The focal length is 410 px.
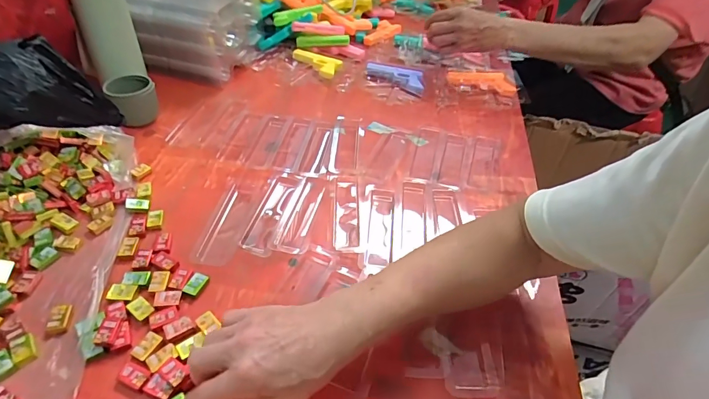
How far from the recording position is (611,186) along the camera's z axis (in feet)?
0.994

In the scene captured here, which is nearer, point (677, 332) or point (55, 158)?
point (677, 332)

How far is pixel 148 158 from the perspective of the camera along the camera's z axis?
1.893 feet

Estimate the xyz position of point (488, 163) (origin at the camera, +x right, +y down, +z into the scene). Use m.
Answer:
(0.197, -0.053, 0.599)

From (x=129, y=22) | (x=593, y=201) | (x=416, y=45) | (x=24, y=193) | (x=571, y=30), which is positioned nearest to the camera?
(x=593, y=201)

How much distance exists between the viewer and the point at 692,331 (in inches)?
9.85

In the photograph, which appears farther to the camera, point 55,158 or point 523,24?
point 523,24

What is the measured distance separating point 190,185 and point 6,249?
7.97 inches

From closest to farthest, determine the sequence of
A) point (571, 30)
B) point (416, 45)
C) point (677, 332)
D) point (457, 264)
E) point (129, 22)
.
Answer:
point (677, 332), point (457, 264), point (129, 22), point (571, 30), point (416, 45)

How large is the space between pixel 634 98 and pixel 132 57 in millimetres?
1072

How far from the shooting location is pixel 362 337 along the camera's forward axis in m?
0.319

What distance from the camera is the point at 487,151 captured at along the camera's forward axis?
62.0cm

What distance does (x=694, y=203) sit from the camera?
24.5 cm

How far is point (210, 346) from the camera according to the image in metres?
0.314

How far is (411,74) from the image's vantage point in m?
0.757

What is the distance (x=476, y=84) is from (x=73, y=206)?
0.658m

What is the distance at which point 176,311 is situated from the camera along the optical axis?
0.401 meters

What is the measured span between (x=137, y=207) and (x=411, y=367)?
1.226 feet

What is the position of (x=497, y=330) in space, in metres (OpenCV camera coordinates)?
(0.145, 0.133, 0.411)

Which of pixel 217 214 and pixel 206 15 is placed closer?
pixel 217 214

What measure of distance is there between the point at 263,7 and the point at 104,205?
52.1 cm

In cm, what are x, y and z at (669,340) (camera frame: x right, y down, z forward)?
(21.3, 9.6, 27.5)

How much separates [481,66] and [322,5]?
14.01 inches
